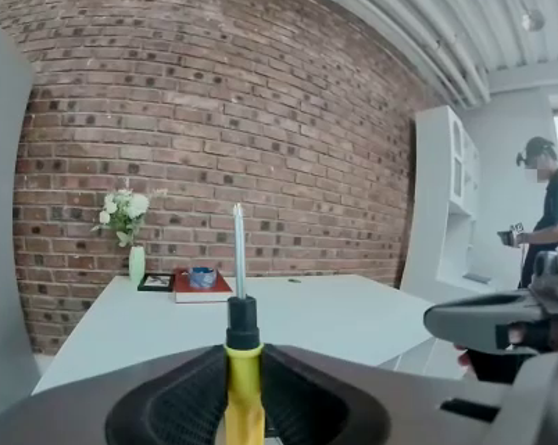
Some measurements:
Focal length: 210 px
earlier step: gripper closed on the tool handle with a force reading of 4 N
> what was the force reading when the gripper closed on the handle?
it was 4 N
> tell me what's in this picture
a gripper holds a yellow and black tool with a metal shaft in front of a white table with a vase of flowers and a red book, with a brick wall behind and a person off to the right.
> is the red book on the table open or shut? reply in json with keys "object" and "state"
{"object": "red book", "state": "shut"}
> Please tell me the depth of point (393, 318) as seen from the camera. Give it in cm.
61.3 cm
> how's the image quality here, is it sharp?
it's evenly and brightly lit but a bit soft, with the gripper parts up close looking blurry.
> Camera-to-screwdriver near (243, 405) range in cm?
8.4 cm
